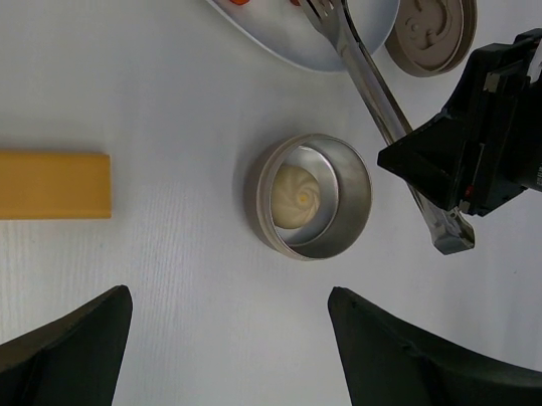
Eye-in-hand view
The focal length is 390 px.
If the image's left-right axis were reversed, which side of the lid would the beige ball be on: left or right?
=> right
Suppose a toss meant for the lid hit the beige ball instead. Did it go wide to the right or left of the target, as seen by the camera?
=> left
